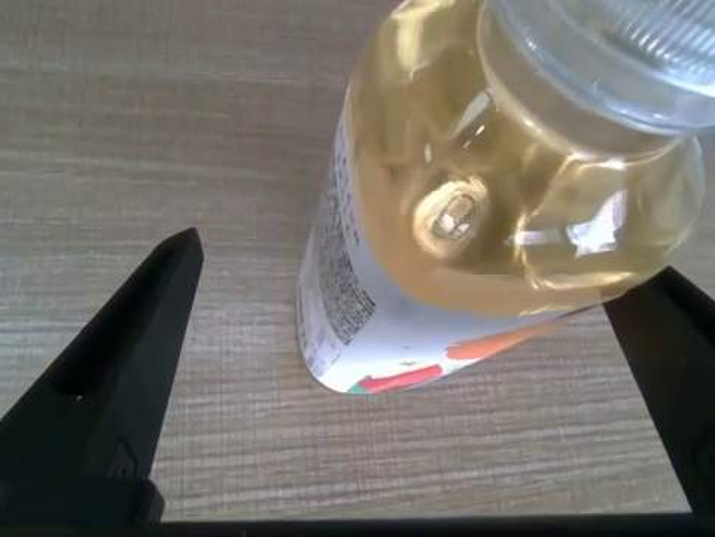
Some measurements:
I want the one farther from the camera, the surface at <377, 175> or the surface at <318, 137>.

the surface at <318, 137>

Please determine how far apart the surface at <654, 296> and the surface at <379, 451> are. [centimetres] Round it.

~13 centimeters

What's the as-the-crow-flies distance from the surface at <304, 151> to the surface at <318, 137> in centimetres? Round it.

~1 centimeter

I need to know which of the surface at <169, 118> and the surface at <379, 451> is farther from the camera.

the surface at <169, 118>

